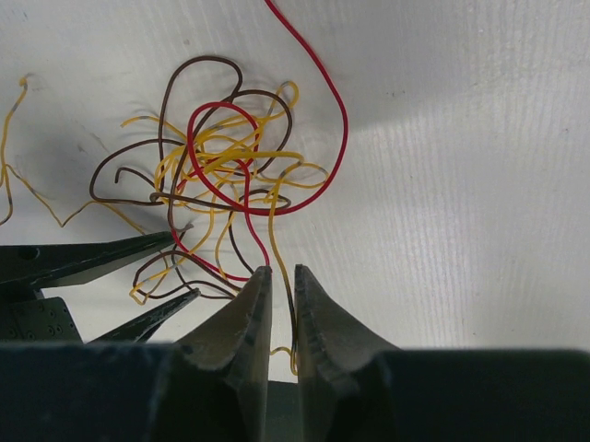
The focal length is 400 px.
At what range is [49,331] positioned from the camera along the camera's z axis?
0.713 ft

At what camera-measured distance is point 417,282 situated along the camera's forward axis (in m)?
0.232

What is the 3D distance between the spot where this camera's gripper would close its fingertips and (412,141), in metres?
0.084

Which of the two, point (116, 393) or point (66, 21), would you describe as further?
point (66, 21)

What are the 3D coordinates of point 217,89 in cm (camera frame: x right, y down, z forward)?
(-3.7, -6.2, 18.5)

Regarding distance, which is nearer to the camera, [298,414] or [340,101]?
[340,101]

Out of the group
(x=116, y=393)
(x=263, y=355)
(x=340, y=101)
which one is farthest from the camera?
(x=340, y=101)

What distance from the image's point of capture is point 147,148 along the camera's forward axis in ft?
0.710

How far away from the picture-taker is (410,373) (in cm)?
3.1

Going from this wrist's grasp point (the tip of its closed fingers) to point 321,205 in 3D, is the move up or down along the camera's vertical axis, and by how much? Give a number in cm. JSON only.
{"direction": "up", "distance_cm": 2.6}

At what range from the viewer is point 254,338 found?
8.1cm

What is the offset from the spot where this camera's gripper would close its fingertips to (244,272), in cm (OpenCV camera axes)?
(-2.9, 1.6, 11.4)

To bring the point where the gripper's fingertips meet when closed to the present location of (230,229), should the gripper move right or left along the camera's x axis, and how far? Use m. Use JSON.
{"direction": "left", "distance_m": 0.034}

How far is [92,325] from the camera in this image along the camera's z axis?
35.9 centimetres

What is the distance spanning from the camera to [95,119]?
0.212 meters

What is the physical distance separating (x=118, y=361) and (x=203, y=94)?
0.176 meters

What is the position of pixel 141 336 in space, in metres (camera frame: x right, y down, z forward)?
(-0.087, 0.065, 0.220)

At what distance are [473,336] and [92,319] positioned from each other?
31.4 centimetres

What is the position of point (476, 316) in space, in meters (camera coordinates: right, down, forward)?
(0.109, 0.057, 0.238)

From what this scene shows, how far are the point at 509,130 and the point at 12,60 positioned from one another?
0.798ft

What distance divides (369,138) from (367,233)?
0.187 feet

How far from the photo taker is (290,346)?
0.305 meters

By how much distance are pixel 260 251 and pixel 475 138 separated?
0.136 m

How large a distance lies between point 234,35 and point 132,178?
0.363 feet

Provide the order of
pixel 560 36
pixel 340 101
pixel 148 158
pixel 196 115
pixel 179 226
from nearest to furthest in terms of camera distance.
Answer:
1. pixel 560 36
2. pixel 340 101
3. pixel 196 115
4. pixel 148 158
5. pixel 179 226

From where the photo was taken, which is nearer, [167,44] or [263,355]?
[263,355]

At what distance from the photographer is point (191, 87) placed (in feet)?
0.614
